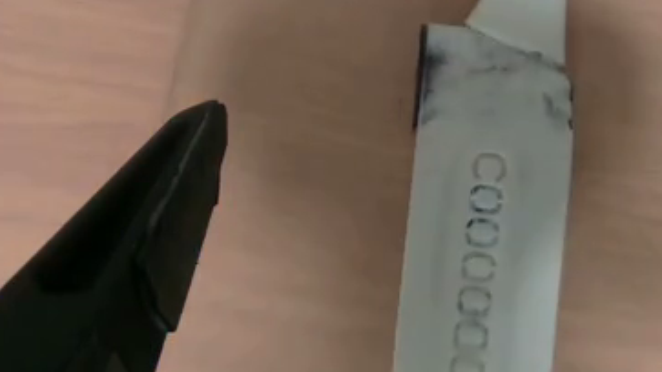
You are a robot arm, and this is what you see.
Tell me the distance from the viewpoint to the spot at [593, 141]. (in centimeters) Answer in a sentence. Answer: The photo places the spot at [593, 141] at a depth of 18.2 centimeters.
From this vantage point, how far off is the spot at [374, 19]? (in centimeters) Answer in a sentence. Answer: The camera is separated from the spot at [374, 19] by 19.0 centimeters.
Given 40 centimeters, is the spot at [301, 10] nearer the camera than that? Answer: yes
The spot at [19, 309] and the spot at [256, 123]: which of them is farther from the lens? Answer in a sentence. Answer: Given the spot at [19, 309] and the spot at [256, 123], the farther one from the lens is the spot at [256, 123].
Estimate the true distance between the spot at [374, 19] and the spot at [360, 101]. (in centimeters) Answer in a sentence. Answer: The straight-line distance between the spot at [374, 19] and the spot at [360, 101] is 2.7 centimeters.
